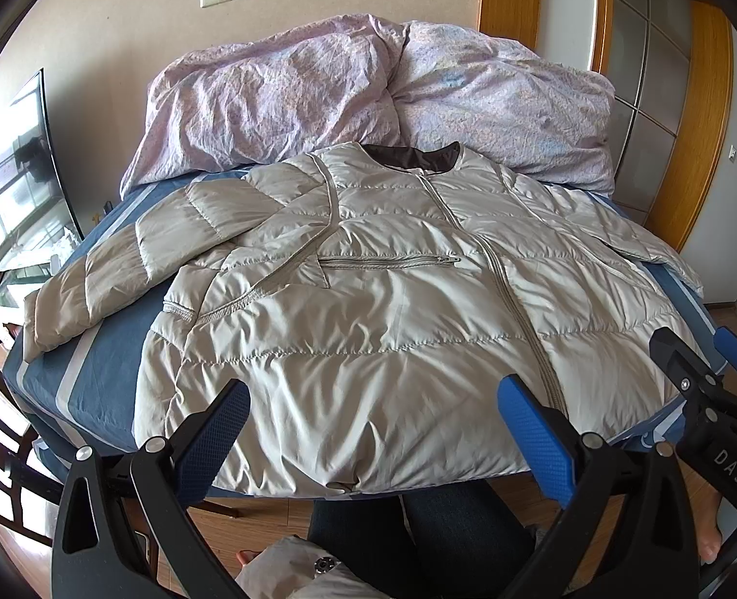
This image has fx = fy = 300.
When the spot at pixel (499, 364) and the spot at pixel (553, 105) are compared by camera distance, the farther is the spot at pixel (553, 105).
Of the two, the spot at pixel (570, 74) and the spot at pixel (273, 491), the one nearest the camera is the spot at pixel (273, 491).
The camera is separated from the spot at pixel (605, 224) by 14.9 inches.
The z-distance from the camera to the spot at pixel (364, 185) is 16.1 inches.
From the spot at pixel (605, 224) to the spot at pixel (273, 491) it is 22.2 inches.
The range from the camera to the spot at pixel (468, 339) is 7.9 inches.
